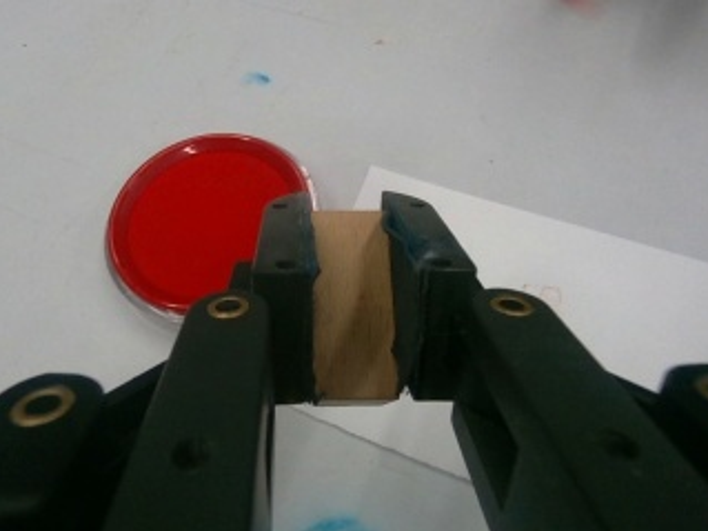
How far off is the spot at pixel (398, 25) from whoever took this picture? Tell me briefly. Measured from the camera, the spot at pixel (398, 25) is 235 mm away.
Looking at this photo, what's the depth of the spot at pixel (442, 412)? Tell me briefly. In this image, the depth of the spot at pixel (442, 412) is roughly 155 mm.
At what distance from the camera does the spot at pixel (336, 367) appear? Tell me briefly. The spot at pixel (336, 367) sits 92 mm from the camera.
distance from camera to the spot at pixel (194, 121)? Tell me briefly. The spot at pixel (194, 121) is at a depth of 211 mm.
